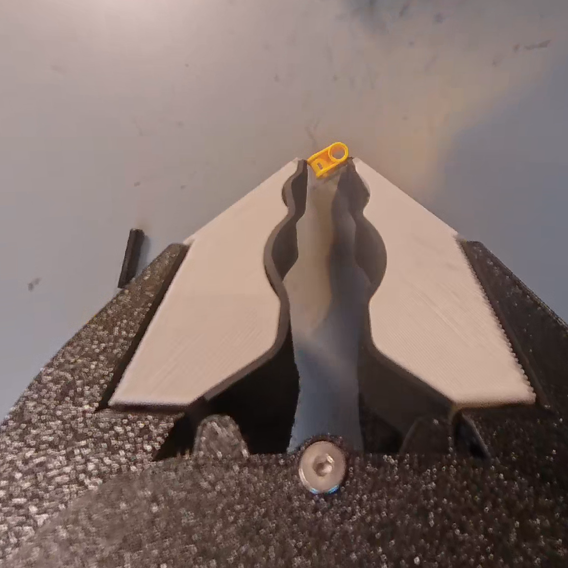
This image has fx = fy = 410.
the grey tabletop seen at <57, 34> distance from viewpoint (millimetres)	165
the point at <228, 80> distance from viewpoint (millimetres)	156
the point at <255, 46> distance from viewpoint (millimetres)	153
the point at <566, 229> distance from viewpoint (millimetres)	141
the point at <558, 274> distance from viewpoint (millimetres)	143
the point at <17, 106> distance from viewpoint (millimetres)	170
